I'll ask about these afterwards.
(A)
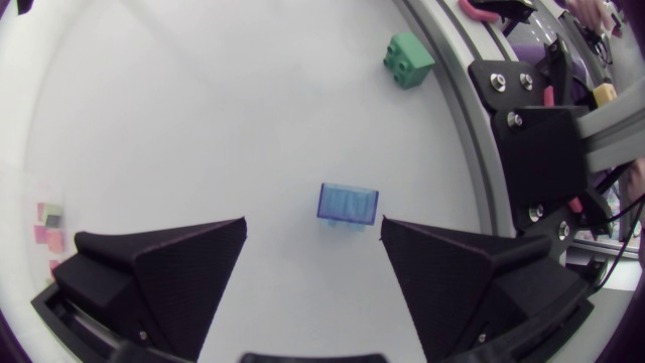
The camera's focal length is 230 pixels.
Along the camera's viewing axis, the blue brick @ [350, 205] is 119 mm out.
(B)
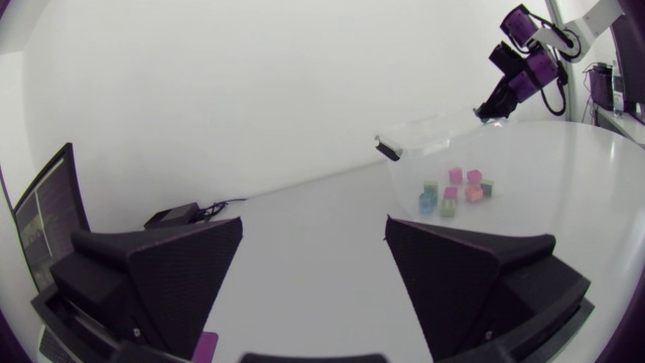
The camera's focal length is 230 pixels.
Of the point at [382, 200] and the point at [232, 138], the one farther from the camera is the point at [232, 138].
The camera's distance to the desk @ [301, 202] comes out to 667 mm.
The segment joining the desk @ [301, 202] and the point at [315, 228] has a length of 159 mm.
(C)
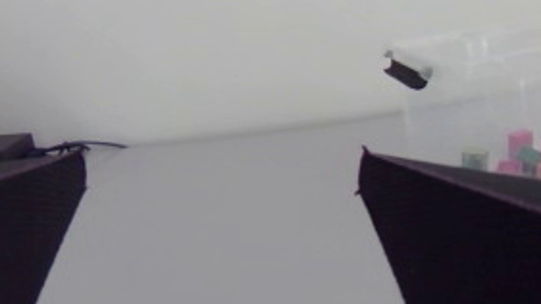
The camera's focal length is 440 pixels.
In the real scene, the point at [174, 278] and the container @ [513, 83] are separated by 367 mm, point to point.
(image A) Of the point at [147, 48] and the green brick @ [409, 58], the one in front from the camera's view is the green brick @ [409, 58].
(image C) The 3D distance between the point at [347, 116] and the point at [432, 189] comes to 743 mm.
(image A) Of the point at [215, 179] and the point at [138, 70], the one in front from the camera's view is the point at [215, 179].
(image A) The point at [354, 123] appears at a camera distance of 160 mm.
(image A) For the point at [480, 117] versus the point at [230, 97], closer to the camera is the point at [480, 117].
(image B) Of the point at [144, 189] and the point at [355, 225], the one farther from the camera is the point at [144, 189].
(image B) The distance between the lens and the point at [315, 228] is 518 mm.
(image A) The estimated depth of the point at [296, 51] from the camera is 175 mm.
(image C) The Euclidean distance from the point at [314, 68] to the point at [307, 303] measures 501 mm.
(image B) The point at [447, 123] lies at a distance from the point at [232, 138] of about 661 mm.
